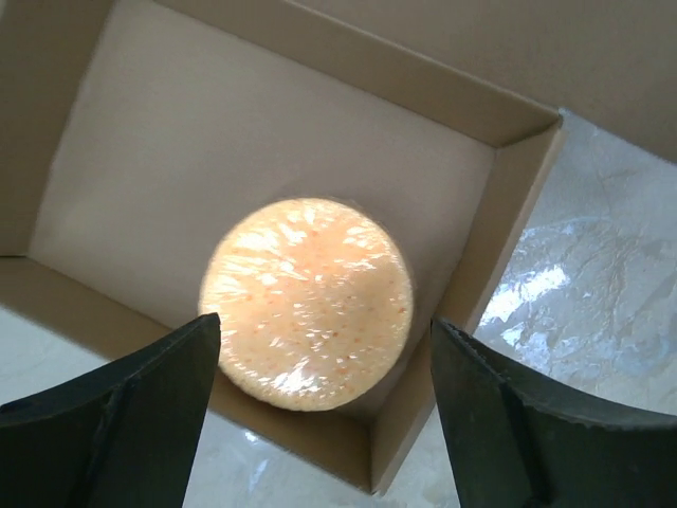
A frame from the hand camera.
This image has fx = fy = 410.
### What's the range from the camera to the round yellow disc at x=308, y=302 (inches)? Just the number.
7.8

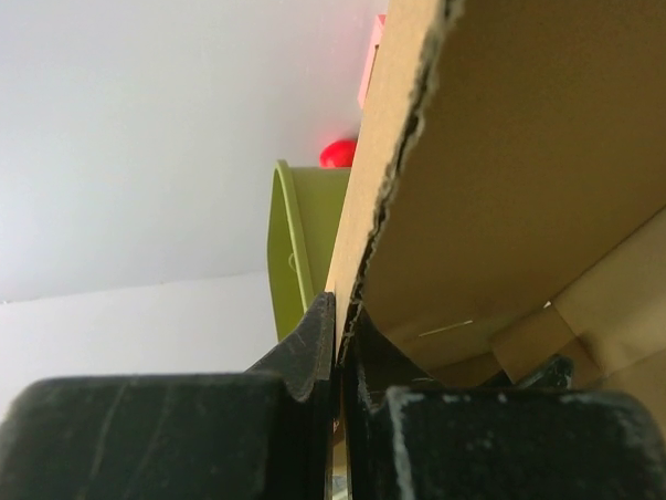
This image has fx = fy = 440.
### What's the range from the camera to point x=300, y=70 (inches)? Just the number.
23.5

